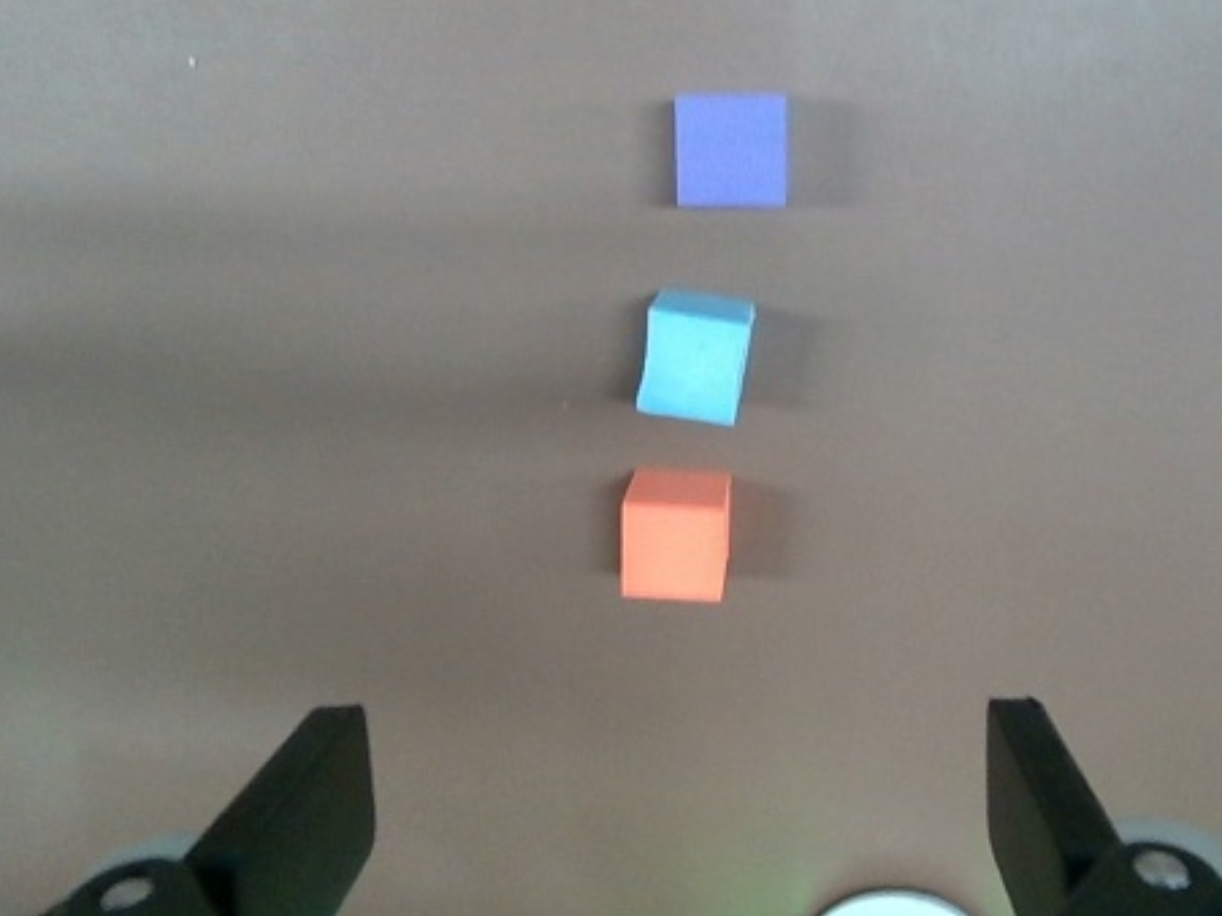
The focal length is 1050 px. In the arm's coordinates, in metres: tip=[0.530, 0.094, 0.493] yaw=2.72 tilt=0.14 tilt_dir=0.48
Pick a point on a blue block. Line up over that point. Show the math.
Blue block: at (697, 331)
Where the gripper would land: (796, 252)
Gap right in the image ≈ -0.054 m
Gap up in the image ≈ -0.040 m
Image right, in the arm's axes = (cos(yaw), sin(yaw)) = (cos(2.72), sin(2.72)) = (-0.912, 0.409)
Image up, in the arm's axes = (-sin(yaw), cos(yaw)) = (-0.409, -0.912)
Move = gap right · image right + gap up · image up = -0.054 · (-0.912, 0.409) + (-0.040) · (-0.409, -0.912) = (0.066, 0.014) m
New position = tip + move = (0.530, 0.094) + (0.066, 0.014) = (0.596, 0.108) m
Distance to move = √(0.066² + 0.014²) = 0.067 m
Lined up to begin with (within 0.02 m)? 0.067 ≥ 0.02, so no
